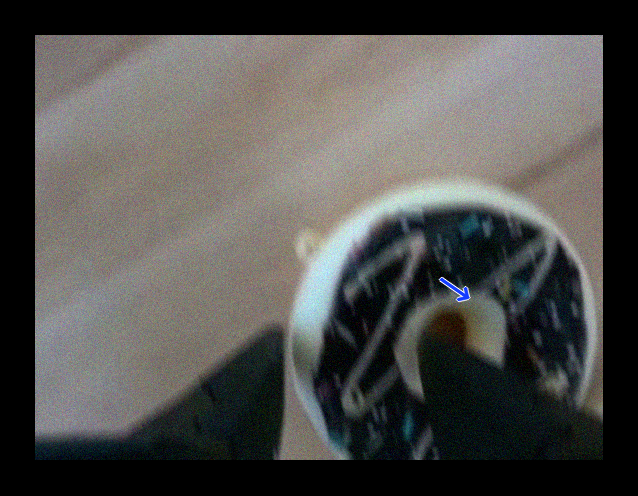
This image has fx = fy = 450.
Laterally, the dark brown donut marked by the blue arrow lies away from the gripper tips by 0.024 meters to the right.
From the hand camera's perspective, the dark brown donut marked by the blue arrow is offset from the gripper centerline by 0.014 meters up.
